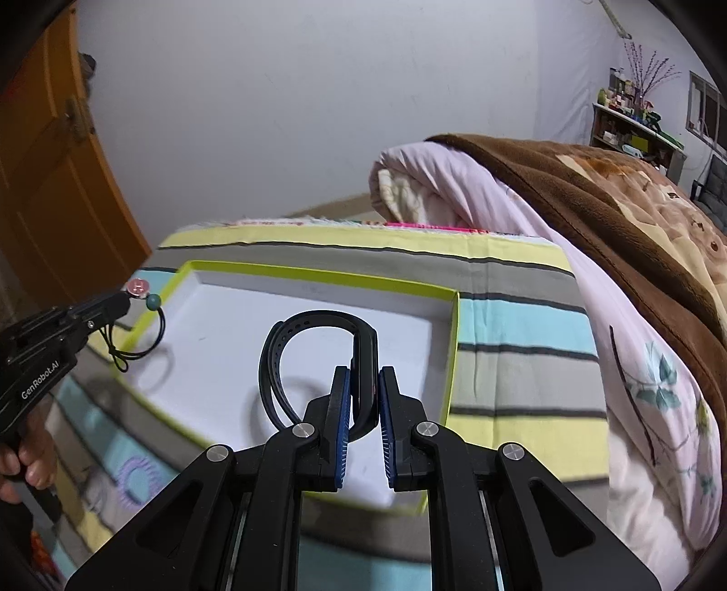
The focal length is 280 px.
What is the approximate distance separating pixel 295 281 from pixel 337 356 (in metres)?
0.08

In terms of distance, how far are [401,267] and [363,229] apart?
0.08 m

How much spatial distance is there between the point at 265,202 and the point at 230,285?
1.05 m

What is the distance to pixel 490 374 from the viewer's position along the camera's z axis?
0.18 meters

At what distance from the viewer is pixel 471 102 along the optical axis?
1030 millimetres

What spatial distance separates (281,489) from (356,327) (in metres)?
0.09

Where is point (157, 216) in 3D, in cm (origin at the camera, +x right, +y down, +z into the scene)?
(-96.7, -42.2, 101.6)

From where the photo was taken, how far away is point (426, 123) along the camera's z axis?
1083 mm

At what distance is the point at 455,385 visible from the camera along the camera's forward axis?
18.4cm

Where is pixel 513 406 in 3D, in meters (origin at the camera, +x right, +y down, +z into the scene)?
(0.104, 0.069, 0.162)

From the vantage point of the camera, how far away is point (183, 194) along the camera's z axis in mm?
1000

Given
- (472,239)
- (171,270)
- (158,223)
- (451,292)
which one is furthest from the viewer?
(158,223)

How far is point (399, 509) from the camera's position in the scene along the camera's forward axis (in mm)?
130

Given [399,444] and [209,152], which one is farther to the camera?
[209,152]

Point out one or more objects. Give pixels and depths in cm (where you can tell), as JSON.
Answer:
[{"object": "purple coil tie", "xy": [136, 477]}, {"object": "black band", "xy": [314, 350]}, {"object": "hair tie", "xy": [136, 336]}, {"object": "striped sheet", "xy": [513, 336], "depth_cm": 19.8}, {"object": "box", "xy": [448, 363]}]

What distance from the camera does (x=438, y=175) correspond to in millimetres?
450

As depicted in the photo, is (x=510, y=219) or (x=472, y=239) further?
(x=510, y=219)

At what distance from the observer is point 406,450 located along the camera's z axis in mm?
70
